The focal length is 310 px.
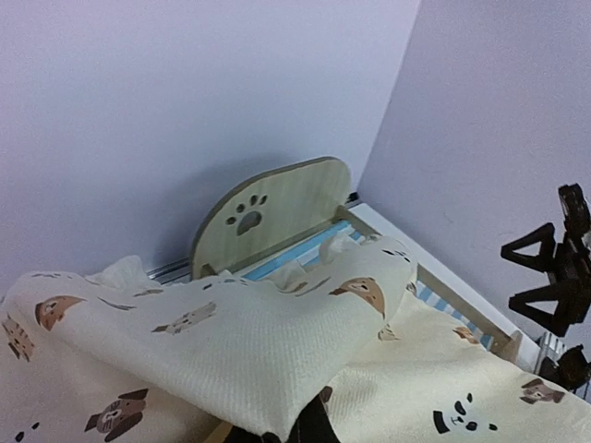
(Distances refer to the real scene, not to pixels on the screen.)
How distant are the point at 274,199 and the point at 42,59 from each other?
41.3cm

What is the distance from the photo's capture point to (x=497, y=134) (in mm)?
645

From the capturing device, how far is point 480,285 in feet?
2.517

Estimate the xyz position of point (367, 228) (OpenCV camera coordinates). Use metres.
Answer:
(0.176, 0.026, 0.669)

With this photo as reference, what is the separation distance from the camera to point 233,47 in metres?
0.467

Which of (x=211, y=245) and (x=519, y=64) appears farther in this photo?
(x=519, y=64)

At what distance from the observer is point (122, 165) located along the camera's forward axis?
45.4cm

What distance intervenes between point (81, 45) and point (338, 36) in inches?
19.73

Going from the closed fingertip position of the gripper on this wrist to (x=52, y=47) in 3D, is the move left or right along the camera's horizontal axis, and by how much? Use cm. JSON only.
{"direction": "left", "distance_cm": 30.1}

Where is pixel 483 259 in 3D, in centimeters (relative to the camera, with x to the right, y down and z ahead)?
(54.4, 12.0, 74.9)

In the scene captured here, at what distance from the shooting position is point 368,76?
737 millimetres

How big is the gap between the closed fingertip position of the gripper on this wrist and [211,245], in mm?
389

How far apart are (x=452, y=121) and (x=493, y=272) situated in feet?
1.406

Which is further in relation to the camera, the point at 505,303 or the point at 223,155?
the point at 505,303

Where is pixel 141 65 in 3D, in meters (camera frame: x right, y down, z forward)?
(-0.210, -0.219, 0.387)

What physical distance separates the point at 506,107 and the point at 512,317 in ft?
1.833

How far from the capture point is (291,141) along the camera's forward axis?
69.0cm

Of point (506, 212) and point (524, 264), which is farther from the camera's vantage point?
point (506, 212)

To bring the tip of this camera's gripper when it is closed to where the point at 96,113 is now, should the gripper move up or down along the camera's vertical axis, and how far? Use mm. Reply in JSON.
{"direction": "up", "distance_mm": 200}

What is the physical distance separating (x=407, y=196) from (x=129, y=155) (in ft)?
2.478

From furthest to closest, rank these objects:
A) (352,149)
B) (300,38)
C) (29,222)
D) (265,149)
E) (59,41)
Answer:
(352,149)
(265,149)
(300,38)
(29,222)
(59,41)

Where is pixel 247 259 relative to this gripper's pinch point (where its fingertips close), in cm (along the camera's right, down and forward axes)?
(-6.9, 2.5, 46.0)

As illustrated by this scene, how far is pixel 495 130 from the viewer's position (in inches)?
25.39

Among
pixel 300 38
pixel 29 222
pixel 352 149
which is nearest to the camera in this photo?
pixel 29 222

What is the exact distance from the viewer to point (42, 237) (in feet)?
1.339

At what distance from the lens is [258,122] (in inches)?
23.44

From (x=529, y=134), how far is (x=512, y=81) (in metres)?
0.134
